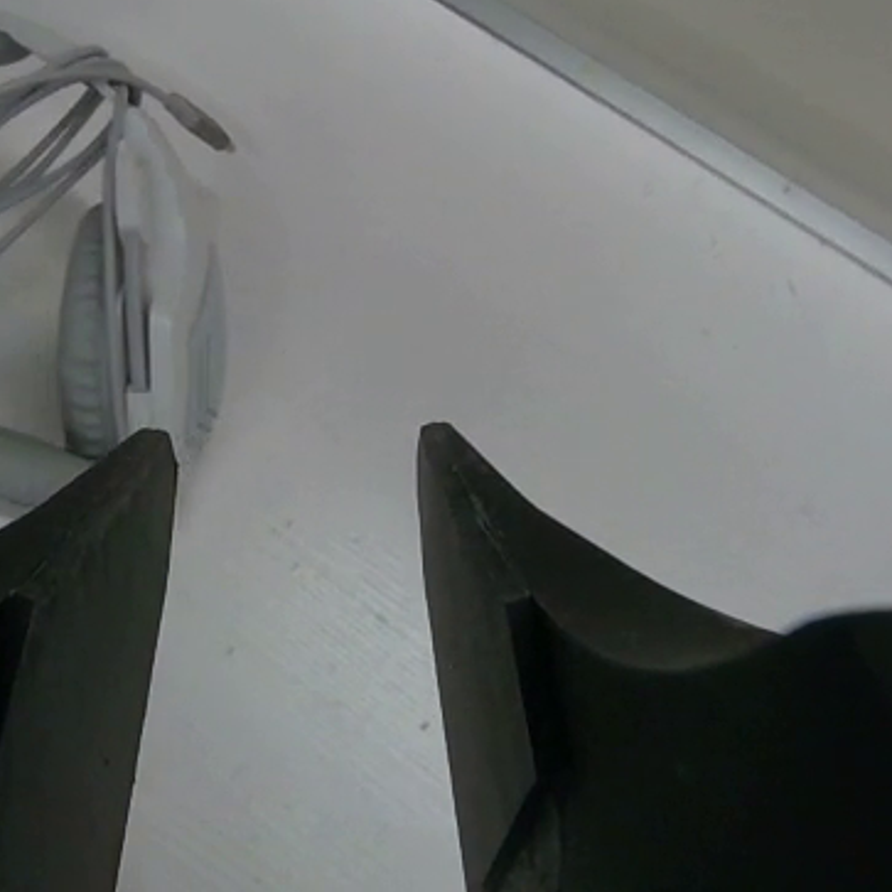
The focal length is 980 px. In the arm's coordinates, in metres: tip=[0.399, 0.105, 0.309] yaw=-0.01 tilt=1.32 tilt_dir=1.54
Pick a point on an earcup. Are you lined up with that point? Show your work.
Earcup: at (87, 399)
Spot straight below the gripper: (253, 659)
Gap right in the image ≈ -0.064 m
Gap up in the image ≈ 0.079 m
Image right, in the arm's axes = (cos(yaw), sin(yaw)) = (cos(-0.01), sin(-0.01)) = (1.000, -0.010)
Image up, in the arm's axes = (-sin(yaw), cos(yaw)) = (0.010, 1.000)
Move = gap right × image right + gap up × image up = -0.064 × (1.000, -0.010) + 0.079 × (0.010, 1.000) = (-0.063, 0.080) m
Goal = tip + move = (0.399, 0.105) + (-0.063, 0.080) = (0.336, 0.185) m
Length of the move = √((-0.063)² + 0.080²) = 0.102 m
Lined up (within 0.02 m)? 0.102 ≥ 0.02, so no
